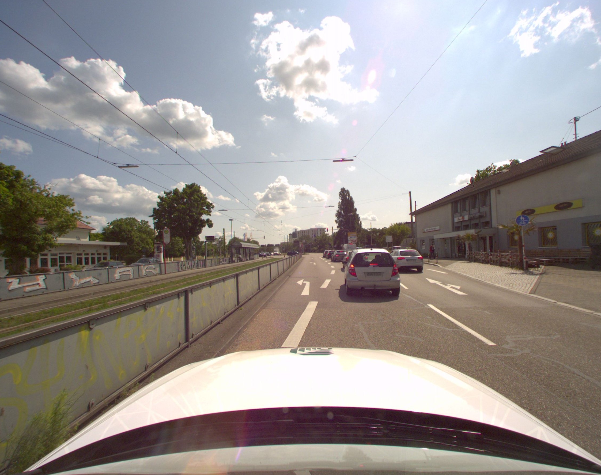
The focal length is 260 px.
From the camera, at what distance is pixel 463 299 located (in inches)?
298

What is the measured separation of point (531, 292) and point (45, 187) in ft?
111

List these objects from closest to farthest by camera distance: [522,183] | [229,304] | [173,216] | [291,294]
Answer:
[229,304], [291,294], [522,183], [173,216]

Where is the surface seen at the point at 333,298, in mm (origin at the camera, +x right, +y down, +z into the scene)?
(1051, 1903, 8022)

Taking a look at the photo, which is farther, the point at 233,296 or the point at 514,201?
the point at 514,201

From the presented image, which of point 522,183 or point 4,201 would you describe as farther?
point 522,183

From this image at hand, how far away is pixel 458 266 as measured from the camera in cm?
1837

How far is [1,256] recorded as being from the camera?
24.4 m

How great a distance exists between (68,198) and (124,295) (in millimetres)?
22624

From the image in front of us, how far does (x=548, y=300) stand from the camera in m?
7.11

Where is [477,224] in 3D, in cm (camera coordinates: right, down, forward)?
(1842, -131, 2656)

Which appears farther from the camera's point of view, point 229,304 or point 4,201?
point 4,201

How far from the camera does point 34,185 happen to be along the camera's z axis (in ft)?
72.7

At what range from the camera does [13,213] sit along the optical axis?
21360 mm

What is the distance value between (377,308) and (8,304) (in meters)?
12.1

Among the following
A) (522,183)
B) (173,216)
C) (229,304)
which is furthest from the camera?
(173,216)

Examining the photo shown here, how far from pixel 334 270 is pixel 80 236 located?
4433cm

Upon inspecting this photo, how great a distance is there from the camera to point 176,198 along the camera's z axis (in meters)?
42.2

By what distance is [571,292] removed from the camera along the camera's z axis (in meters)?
7.77

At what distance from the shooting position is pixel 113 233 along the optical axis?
54.6m

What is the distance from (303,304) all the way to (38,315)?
7.92 metres

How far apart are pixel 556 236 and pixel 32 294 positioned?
29800mm

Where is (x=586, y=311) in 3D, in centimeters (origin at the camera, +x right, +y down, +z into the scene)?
(670, 171, 582)
